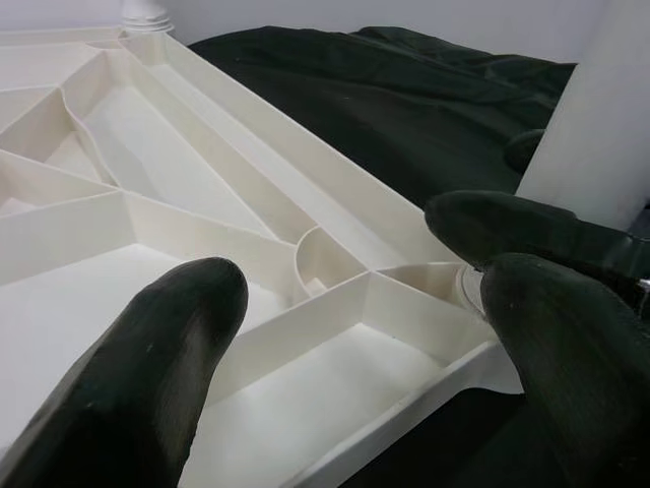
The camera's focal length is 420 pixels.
Looking through the camera, the spot at pixel (572,143) is about 12.6 centimeters away.
Looking through the camera, the spot at pixel (95,37) is about 36.1 centimeters away.
Depth comparison of the spot at pixel (635,292) and the spot at pixel (446,309): the farther is the spot at pixel (446,309).
From the lens, the spot at pixel (337,302) is about 16.2 centimeters away.
Of the spot at pixel (37,163) and the spot at pixel (631,129), the one in front from the camera's view is the spot at pixel (631,129).
